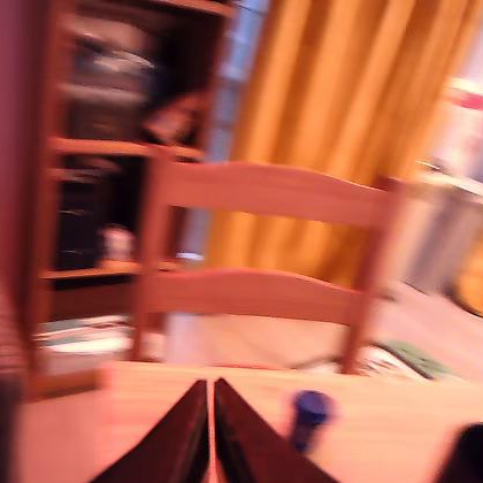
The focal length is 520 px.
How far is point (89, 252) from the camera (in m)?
1.299
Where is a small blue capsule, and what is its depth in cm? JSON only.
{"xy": [312, 418], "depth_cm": 39.2}
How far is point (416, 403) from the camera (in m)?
0.489
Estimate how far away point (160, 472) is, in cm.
8.3
